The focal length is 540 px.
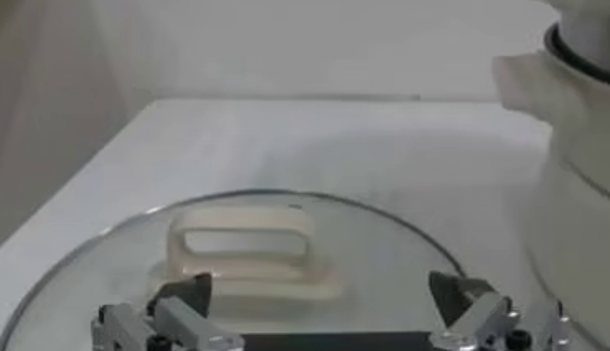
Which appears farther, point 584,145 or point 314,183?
point 314,183

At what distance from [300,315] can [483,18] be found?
434 millimetres

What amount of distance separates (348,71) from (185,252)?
0.397 m

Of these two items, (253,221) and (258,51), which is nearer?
(253,221)

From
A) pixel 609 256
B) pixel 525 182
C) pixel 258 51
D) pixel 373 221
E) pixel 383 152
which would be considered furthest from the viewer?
pixel 258 51

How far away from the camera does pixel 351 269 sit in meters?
0.364

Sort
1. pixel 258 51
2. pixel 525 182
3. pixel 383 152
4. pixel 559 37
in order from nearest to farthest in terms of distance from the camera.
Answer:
pixel 559 37 → pixel 525 182 → pixel 383 152 → pixel 258 51

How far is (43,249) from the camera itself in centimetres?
39.5

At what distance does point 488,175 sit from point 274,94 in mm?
293

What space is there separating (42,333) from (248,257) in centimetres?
13.0

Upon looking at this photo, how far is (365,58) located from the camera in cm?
64.2

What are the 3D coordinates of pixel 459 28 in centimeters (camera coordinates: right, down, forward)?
(17.6, -16.8, 61.6)

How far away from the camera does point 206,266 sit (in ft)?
1.045

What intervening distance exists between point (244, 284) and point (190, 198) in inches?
6.45

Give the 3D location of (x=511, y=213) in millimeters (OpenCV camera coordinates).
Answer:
(162, 29, 428)

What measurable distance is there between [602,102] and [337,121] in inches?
14.33

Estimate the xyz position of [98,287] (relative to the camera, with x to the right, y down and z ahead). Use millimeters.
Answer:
(-135, 73, 353)

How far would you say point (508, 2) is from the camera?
1.962 feet

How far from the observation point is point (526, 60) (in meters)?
0.326

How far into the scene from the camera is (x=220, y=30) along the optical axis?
64.3cm

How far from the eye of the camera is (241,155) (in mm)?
530

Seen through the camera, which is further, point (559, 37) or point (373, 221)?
point (373, 221)

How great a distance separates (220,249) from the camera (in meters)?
0.329
